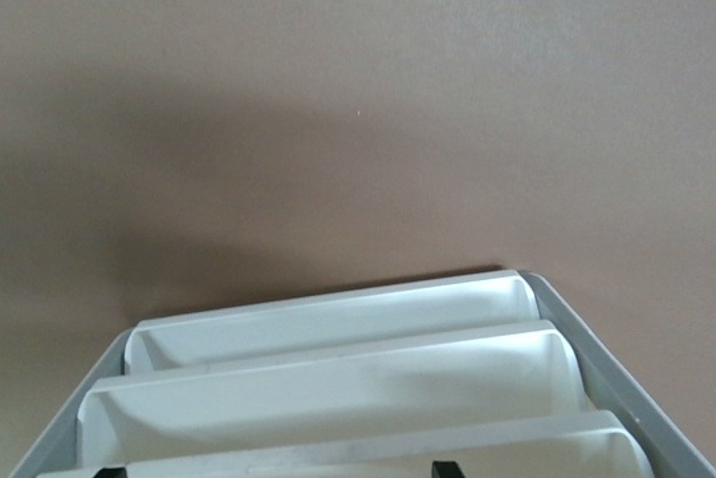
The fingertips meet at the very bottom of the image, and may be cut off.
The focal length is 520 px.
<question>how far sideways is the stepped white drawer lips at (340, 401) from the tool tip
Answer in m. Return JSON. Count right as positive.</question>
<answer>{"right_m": 0.023}</answer>
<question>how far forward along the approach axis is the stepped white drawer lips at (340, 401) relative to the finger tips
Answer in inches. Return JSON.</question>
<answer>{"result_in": 4.4}</answer>
